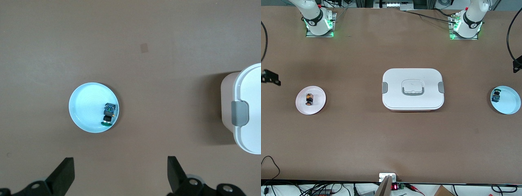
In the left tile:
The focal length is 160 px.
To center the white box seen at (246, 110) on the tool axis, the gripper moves 301 millimeters right and 15 millimeters up.
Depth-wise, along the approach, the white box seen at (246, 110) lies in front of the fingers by 236 millimeters.
